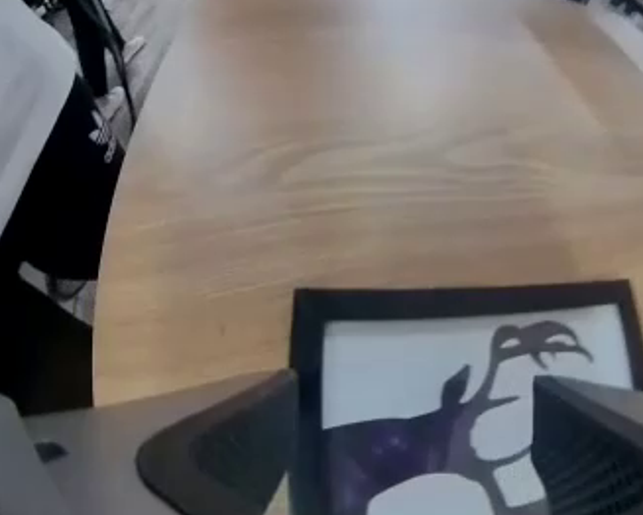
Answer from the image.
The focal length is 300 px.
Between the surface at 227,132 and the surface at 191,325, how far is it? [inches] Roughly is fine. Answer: Approx. 5 inches.
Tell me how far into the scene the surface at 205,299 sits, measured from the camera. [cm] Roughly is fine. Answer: Approx. 17 centimeters.
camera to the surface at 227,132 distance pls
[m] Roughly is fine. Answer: Approx. 0.21 meters.
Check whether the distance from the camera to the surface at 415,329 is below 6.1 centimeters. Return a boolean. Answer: False
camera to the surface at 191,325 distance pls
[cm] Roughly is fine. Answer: Approx. 16 centimeters.
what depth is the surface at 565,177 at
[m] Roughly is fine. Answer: Approx. 0.17 meters.
